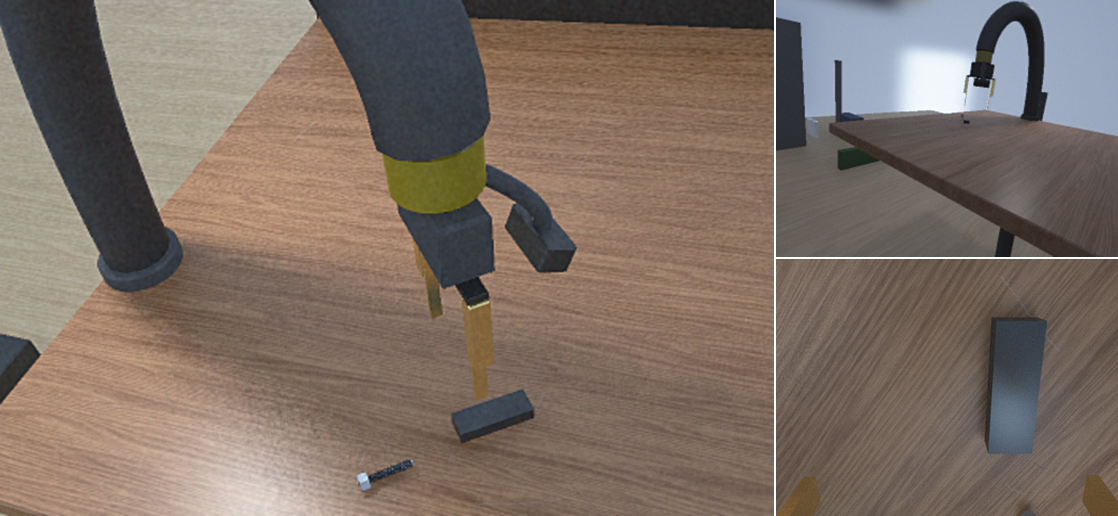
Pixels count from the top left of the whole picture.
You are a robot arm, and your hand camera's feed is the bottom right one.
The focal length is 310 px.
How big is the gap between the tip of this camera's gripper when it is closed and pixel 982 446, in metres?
0.07

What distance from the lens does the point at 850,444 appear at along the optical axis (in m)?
0.16

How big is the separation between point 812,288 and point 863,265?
26mm

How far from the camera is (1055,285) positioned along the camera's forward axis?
13.9 centimetres

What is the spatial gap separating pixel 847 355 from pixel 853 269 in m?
0.04

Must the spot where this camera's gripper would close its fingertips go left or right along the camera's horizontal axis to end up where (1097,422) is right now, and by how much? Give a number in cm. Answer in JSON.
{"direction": "right", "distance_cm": 7.9}

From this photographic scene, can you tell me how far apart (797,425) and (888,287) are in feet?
0.28

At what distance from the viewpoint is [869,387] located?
6.05 inches

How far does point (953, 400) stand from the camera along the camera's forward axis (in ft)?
0.52

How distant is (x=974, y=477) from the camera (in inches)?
6.80

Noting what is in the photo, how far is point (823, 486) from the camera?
17.2 cm

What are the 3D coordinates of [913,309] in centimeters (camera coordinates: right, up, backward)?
(-1.6, 3.6, -14.1)

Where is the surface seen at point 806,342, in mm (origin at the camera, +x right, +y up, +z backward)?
(-67, 21, -145)

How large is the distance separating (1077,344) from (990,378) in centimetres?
4.6

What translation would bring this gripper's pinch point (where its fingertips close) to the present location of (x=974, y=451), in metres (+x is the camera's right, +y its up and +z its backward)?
(0.014, -0.002, -0.065)

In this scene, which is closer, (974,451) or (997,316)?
(997,316)

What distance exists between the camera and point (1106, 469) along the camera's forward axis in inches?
6.81

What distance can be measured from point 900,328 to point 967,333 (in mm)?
32

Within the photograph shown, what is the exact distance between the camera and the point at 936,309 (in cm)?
14.2

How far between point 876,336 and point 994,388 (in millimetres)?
61

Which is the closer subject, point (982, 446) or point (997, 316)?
point (997, 316)

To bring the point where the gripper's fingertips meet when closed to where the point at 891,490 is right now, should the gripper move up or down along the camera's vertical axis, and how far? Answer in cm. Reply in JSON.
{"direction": "down", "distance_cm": 2.5}

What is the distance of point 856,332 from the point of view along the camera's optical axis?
14.4 cm

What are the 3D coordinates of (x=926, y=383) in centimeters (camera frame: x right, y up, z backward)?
(-1.0, 0.2, -15.4)
